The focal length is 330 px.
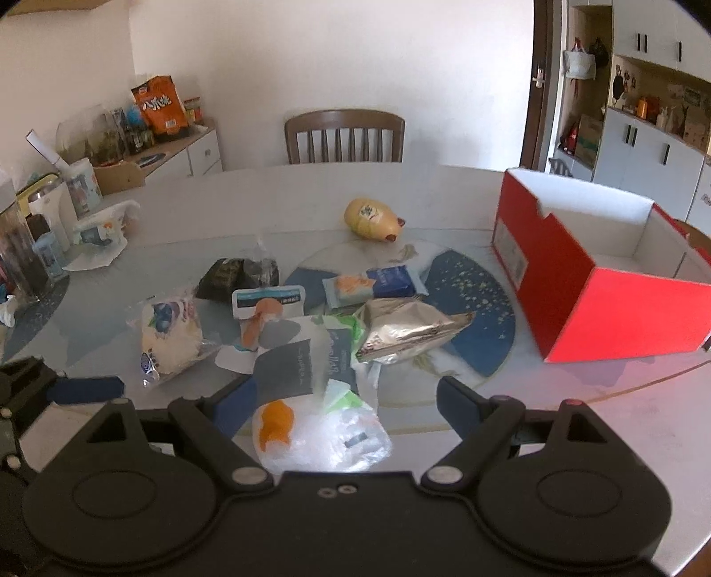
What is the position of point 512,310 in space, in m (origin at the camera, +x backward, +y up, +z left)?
(-0.317, -0.008, -0.173)

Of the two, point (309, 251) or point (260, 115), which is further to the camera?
point (260, 115)

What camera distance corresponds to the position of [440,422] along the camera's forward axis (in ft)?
0.747

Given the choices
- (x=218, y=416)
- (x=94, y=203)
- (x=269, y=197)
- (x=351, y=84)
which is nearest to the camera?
(x=218, y=416)

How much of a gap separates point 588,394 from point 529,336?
0.279ft

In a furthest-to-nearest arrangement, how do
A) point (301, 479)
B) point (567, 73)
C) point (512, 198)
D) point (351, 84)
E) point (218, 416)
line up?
point (567, 73) > point (351, 84) > point (512, 198) > point (218, 416) > point (301, 479)

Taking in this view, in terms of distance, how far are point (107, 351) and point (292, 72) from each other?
46.43 inches

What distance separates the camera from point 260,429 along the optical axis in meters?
0.188

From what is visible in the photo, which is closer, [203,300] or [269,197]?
[203,300]

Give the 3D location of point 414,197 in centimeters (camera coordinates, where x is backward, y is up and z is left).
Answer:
(-52.5, 17.5, -11.2)

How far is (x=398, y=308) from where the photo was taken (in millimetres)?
251

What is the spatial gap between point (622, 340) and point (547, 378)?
0.300 feet

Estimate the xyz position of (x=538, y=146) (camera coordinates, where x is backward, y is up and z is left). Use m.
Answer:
(-2.597, 1.537, -1.888)

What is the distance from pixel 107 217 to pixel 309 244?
0.330m

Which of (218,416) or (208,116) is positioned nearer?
(218,416)

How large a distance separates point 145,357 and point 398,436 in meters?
0.213

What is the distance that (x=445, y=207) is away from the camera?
49.6cm

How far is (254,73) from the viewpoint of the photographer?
3.295ft

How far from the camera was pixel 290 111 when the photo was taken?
1129 mm

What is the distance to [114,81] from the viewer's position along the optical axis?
801 mm

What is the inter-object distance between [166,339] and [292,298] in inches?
5.08

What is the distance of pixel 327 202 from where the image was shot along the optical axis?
513 millimetres

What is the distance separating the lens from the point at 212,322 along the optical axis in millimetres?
312
